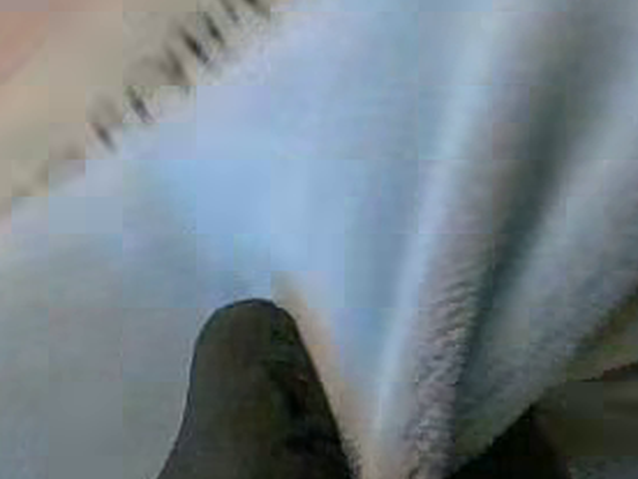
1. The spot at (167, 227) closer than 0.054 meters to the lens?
no
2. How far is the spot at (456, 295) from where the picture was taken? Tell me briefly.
Looks like 0.065 meters.
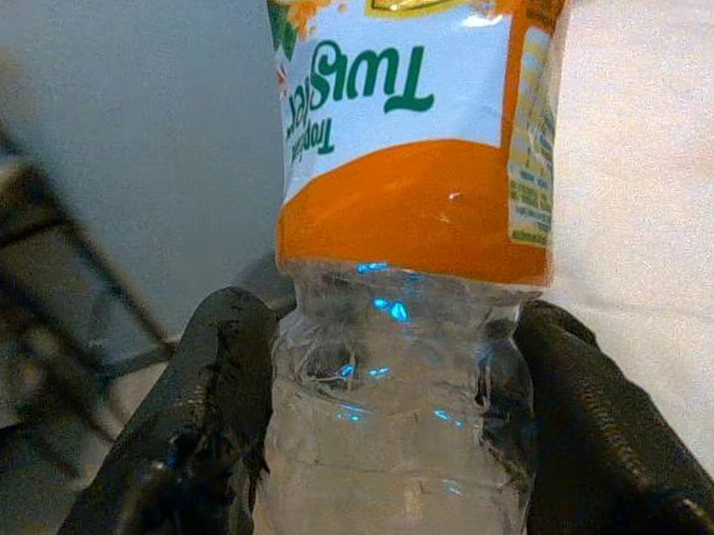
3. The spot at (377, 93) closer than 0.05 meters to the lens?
no
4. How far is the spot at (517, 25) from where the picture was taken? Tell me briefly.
Looks like 0.071 meters.
